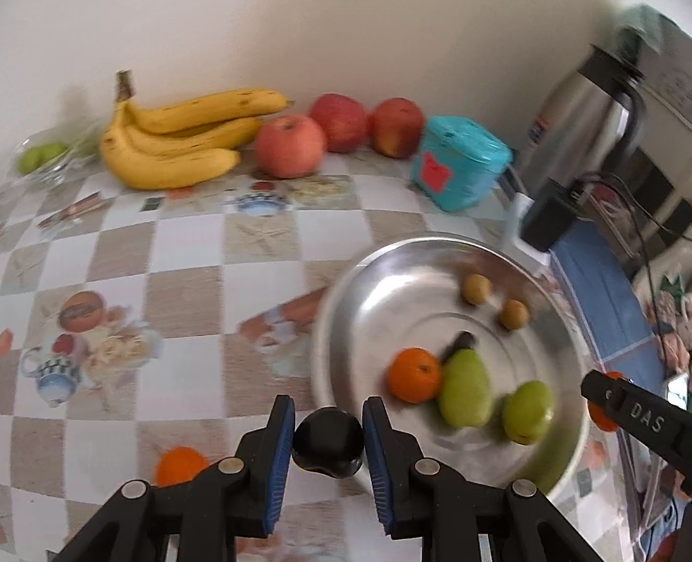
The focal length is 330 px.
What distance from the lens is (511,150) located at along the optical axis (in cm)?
50.9

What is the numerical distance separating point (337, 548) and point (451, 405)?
4.67 inches

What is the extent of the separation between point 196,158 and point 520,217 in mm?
352

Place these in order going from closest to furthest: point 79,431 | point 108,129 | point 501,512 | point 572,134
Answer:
point 501,512 < point 79,431 < point 108,129 < point 572,134

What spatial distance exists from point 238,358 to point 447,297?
0.592 feet

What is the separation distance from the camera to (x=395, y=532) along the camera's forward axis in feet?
0.206

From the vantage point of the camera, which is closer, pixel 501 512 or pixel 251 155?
pixel 501 512

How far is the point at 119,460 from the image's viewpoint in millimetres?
153

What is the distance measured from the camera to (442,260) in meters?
0.278

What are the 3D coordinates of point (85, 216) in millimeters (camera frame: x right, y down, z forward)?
(-277, -81, 264)

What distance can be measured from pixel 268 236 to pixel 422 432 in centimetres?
20.3

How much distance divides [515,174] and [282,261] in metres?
0.365

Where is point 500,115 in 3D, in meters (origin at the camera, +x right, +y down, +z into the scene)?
(0.262, -0.285, 0.454)

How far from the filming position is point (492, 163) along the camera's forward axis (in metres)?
0.292

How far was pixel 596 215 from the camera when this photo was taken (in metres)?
0.463

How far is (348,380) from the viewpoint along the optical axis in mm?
211

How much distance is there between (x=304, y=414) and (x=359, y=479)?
0.061 m

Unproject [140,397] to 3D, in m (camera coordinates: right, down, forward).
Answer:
(-0.143, 0.078, 0.182)

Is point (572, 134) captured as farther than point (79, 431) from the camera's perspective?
Yes

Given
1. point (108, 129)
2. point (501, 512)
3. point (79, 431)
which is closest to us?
point (501, 512)

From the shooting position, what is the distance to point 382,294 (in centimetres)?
25.8

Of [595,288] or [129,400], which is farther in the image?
[595,288]

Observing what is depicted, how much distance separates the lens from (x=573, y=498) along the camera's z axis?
0.181 metres
